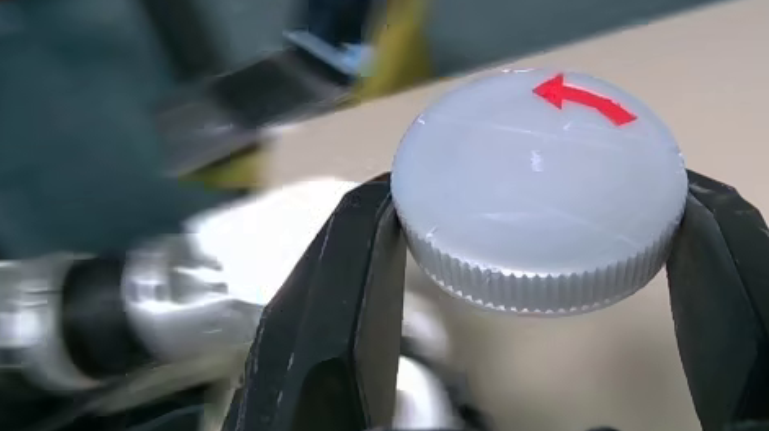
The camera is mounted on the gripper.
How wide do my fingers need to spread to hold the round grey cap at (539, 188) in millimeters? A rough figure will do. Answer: 51mm
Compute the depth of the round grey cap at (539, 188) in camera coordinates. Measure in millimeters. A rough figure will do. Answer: 109mm
